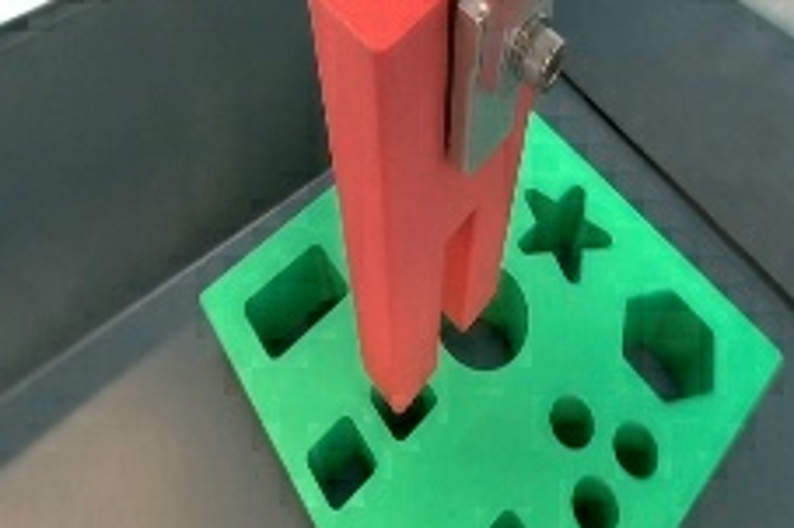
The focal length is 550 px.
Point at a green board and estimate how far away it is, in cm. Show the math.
Pixel: (557, 382)
Endpoints: (305, 500), (711, 287)
Size in the image = √((711 − 305)² + (500 − 287)²) = 458 px
Actual size ≈ 23.8 cm
Distance from the camera = focal length × actual size ÷ size in the image = 550 × 23.8 ÷ 458 = 28.6 cm
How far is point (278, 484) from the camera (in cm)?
31.0
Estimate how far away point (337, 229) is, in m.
0.331
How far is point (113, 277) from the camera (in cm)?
35.0
